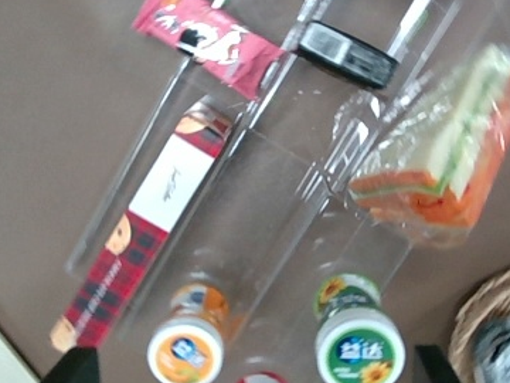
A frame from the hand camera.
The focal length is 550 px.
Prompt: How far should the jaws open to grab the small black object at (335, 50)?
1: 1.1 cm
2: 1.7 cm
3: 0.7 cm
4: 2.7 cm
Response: 4

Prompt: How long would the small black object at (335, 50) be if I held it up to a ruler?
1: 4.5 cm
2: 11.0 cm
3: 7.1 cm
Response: 3

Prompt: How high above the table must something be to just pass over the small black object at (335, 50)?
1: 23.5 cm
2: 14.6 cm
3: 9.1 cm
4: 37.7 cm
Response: 2

